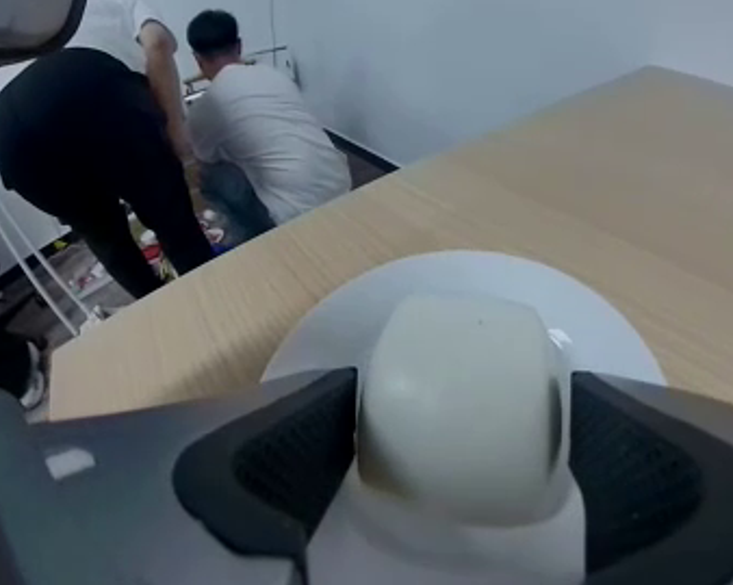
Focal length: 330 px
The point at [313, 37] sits 144.8 cm from the camera.
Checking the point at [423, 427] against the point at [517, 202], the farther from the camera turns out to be the point at [517, 202].
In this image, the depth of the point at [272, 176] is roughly 99.4 cm.
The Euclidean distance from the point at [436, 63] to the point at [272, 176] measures 66.1 cm.
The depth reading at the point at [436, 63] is 92.1 cm.
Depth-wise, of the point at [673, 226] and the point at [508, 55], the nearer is the point at [673, 226].
